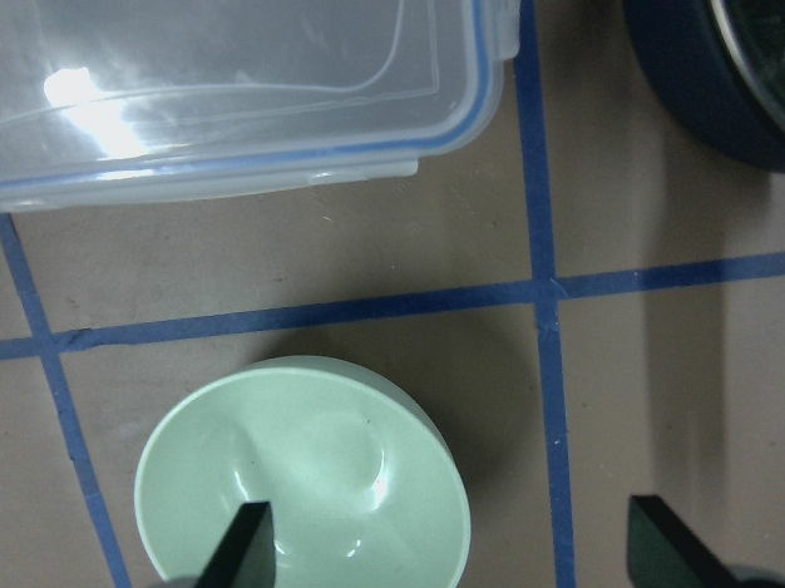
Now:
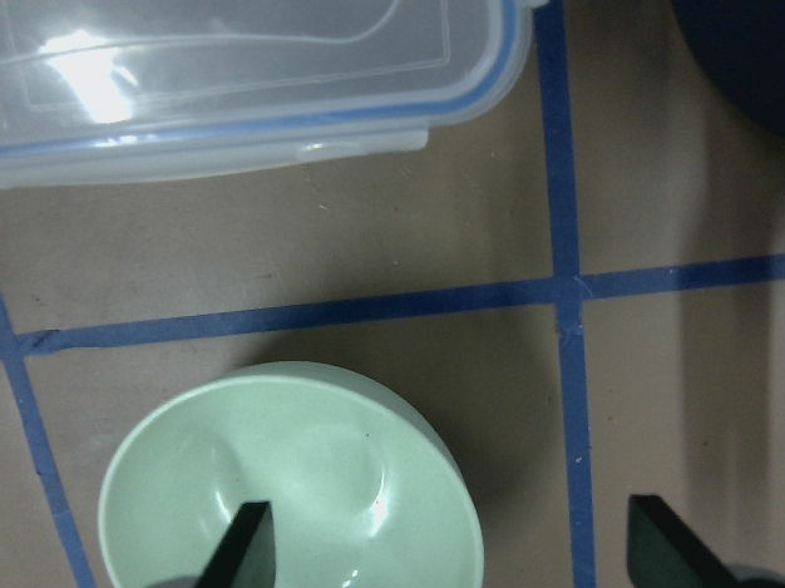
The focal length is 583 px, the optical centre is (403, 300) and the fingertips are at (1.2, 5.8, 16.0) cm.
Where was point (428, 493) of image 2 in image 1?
[423, 473]
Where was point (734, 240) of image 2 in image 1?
[690, 246]
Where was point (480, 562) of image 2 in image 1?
[468, 535]
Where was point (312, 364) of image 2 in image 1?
[320, 357]
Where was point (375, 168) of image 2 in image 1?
[374, 185]
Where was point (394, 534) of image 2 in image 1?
[393, 510]
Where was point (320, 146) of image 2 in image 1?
[327, 174]
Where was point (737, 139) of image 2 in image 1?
[691, 158]
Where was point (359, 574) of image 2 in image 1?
[362, 545]
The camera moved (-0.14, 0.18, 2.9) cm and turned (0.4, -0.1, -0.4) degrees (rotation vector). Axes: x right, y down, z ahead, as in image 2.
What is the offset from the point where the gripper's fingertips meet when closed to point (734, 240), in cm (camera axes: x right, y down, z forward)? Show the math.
In image 1: (690, 246)
Lens distortion: small
Corrected for the turn = (690, 246) rotated by (-0.4, 0.1, 0.4) degrees = (691, 252)
Parallax in x = 691 - 734 = -43 px
Pixels from centre = 691 - 403 = 288 px
Depth = (focal length · move right - pixels from centre · move ahead) / parallax = (583 · (-0.14) - 288 · 2.9) / (-43) = (-81.62 - 835.2) / (-43) = -916.82 / (-43) = 21.3 cm
Right of the camera = (x - centre x) · depth / focal length = (734 - 403) · 21.3 / 583 = 12.1 cm
Down from the camera = (y - centre y) · depth / focal length = (240 - 300) · 21.3 / 583 = -2.2 cm
Offset = (right, down, depth) - fingertips = (12.1, -2.2, 21.3) - (1.2, 5.8, 16.0) = (10.9, -8.0, 5.3) cm
Between the fingers? no
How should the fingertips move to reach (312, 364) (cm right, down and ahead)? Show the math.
In image 1: (320, 357)
Lens distortion: small
Corrected for the turn = (320, 357) rotated by (-0.4, 0.1, 0.4) degrees = (321, 361)
Parallax in x = 321 - 312 = 9 px, too small to triangulate
Depth ≈ 22.7 cm
Right of the camera = (x - centre x) · depth / focal length = (312 - 403) · 22.7 / 583 = -3.5 cm
Down from the camera = (y - centre y) · depth / focal length = (364 - 300) · 22.7 / 583 = 2.5 cm
Offset = (right, down, depth) - fingertips = (-3.5, 2.5, 22.7) - (1.2, 5.8, 16.0) = (-4.7, -3.3, 6.7) cm
Between the fingers? no
